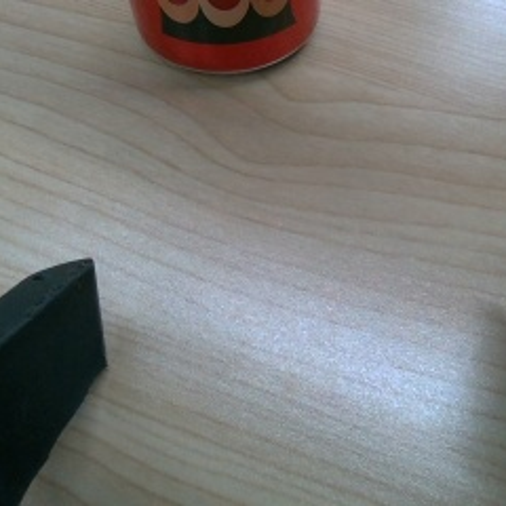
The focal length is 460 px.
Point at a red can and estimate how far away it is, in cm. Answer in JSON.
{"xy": [213, 36], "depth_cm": 12.2}
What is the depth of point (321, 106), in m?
0.13
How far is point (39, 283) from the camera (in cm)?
7.6
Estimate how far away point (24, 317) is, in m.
0.07
